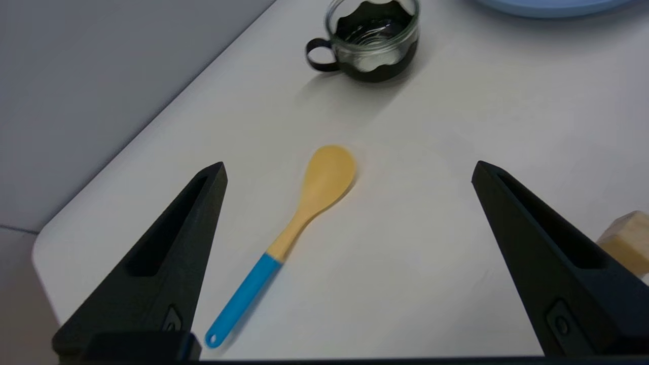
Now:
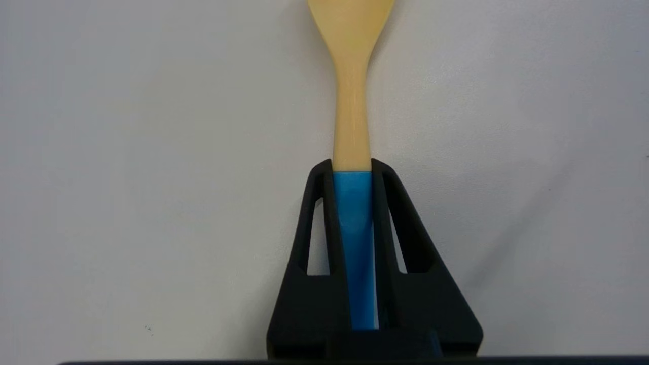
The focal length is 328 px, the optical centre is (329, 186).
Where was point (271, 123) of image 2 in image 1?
[241, 243]
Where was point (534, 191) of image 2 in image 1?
[352, 281]
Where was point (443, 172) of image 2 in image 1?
[312, 269]
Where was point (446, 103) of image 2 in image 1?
[318, 236]
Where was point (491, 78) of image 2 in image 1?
[339, 224]
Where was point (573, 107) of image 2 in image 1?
[375, 239]
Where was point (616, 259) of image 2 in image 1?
[386, 317]
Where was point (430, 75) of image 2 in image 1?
[312, 222]
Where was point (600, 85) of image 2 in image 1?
[388, 229]
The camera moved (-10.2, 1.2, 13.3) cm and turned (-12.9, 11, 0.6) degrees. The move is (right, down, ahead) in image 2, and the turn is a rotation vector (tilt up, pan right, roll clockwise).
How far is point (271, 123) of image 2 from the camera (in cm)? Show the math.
In image 1: (241, 243)
Lens distortion: small
With the camera's turn undone = (241, 243) rotated by (12.9, -11, -0.6) degrees = (171, 171)
Shift in x = 171 - 271 = -100 px
Pixels from centre = 171 - 329 = -158 px
Depth = (focal length * move right - pixels from centre * move ahead) / shift = (328 * (-10.2) - (-158) * 13.3) / (-100) = (-3345.6 - (-2101.4)) / (-100) = -1244.2 / (-100) = 12.4 cm
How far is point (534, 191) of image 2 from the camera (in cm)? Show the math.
In image 1: (352, 281)
Lens distortion: small
With the camera's turn undone = (352, 281) rotated by (12.9, -11, -0.6) degrees = (289, 205)
Shift in x = 289 - 534 = -245 px
Pixels from centre = 289 - 329 = -40 px
Depth = (focal length * move right - pixels from centre * move ahead) / shift = (328 * (-10.2) - (-40) * 13.3) / (-245) = (-3345.6 - (-532)) / (-245) = -2813.6 / (-245) = 11.5 cm
